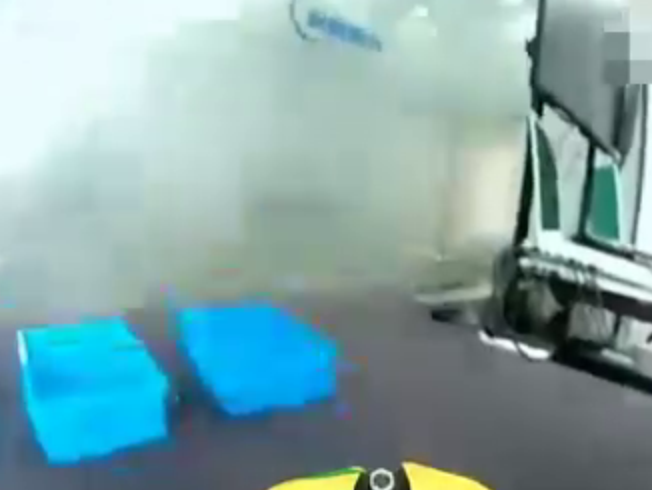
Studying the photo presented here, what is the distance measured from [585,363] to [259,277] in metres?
0.569

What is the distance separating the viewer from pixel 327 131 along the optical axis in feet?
2.609

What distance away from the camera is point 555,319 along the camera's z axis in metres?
0.681

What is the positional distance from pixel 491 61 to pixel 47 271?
1166 mm

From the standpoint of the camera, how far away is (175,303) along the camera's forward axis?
672 millimetres

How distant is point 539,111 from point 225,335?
2.169ft

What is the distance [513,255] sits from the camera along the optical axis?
0.688 metres

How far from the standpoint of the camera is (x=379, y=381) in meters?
0.492

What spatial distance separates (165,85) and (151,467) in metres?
0.534

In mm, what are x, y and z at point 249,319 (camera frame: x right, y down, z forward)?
(-99, 92, 528)

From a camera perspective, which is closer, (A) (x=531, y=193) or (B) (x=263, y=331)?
(B) (x=263, y=331)

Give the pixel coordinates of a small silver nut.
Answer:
(379,481)

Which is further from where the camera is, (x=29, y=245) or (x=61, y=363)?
(x=29, y=245)

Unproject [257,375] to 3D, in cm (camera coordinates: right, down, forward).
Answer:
(-6.5, 11.7, 37.3)

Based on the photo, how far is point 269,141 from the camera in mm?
727

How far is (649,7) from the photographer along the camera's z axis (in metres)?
1.694

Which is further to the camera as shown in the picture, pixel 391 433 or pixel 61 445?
pixel 391 433

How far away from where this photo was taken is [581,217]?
126.8 centimetres
